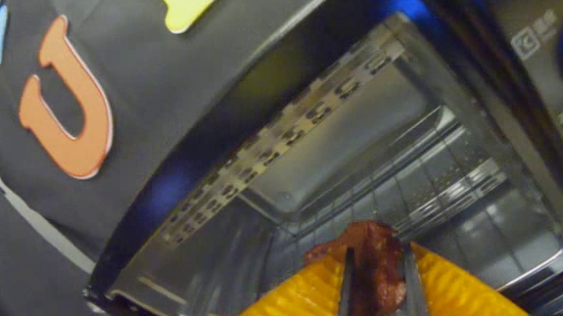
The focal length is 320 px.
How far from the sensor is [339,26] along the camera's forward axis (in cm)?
6.5

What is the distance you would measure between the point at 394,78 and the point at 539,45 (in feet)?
0.743

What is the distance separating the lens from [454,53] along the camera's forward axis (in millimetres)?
63

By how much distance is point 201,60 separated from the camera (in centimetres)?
44.6

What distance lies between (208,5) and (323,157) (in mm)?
316

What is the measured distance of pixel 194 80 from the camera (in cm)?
46.1

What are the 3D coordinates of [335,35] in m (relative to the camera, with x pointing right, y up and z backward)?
(0.011, 0.032, -0.067)

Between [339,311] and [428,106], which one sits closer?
[339,311]

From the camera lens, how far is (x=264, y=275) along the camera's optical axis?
284 mm

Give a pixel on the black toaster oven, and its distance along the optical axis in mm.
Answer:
[528, 63], 49 mm

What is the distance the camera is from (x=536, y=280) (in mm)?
103

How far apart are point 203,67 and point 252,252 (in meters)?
0.310

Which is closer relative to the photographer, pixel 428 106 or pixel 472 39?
pixel 472 39

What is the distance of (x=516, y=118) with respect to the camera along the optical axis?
0.066 metres

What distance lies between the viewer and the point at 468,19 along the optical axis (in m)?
0.051

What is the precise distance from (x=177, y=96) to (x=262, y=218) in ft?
0.875

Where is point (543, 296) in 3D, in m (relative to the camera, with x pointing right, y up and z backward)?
(0.115, -0.085, -0.098)
